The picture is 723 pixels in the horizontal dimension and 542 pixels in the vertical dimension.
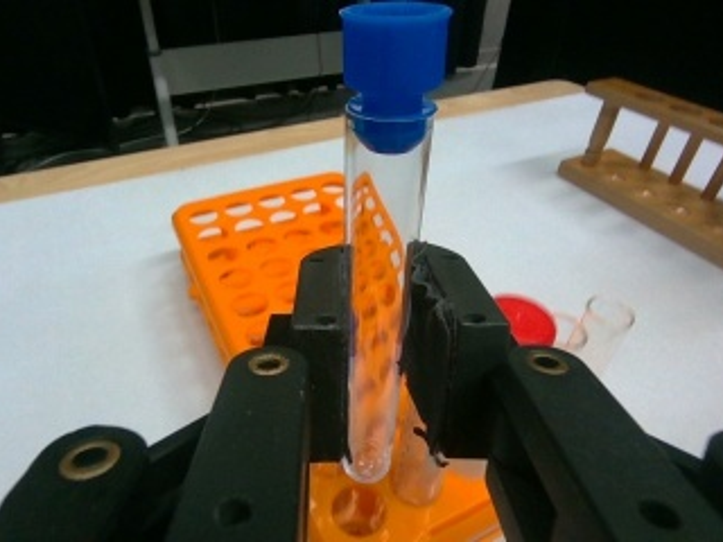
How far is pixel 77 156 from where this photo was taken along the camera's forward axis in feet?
5.748

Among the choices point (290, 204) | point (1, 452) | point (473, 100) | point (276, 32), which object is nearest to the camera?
point (1, 452)

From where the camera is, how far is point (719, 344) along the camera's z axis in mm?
305

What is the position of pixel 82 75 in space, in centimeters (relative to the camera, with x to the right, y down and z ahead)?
(-85.9, -60.1, 145.0)

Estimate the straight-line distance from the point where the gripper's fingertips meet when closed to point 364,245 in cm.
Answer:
3.8

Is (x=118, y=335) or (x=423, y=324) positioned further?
(x=118, y=335)

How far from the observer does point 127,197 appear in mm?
401

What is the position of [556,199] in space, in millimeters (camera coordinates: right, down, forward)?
(168, -62, 434)

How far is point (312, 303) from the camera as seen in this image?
0.082 m

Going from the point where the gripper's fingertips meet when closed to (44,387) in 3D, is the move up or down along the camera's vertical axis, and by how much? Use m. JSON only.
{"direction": "down", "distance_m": 0.054}

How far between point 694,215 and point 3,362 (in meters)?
0.487

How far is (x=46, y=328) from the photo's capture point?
0.920 ft

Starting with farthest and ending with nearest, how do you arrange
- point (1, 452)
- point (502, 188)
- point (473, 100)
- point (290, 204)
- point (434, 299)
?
point (473, 100)
point (502, 188)
point (290, 204)
point (1, 452)
point (434, 299)

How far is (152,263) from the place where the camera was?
0.335 metres

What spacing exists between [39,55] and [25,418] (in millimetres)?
1659

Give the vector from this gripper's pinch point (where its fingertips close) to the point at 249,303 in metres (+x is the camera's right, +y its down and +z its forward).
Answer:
(-0.058, 0.009, 0.127)

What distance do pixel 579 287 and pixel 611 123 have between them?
173 millimetres

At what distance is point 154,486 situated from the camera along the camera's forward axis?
2.42 inches

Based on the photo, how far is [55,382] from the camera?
251mm

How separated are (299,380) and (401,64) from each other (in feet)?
0.143

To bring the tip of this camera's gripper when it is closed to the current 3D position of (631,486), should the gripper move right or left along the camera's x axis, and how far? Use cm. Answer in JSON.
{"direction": "right", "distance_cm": 2.5}

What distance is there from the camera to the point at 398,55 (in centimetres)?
6.1

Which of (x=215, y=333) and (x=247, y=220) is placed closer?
(x=215, y=333)

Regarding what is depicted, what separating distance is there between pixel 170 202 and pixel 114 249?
71 millimetres

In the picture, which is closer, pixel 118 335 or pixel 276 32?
pixel 118 335

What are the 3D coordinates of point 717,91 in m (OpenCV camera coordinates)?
(0.726, -0.368, 1.043)

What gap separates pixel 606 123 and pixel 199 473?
461mm
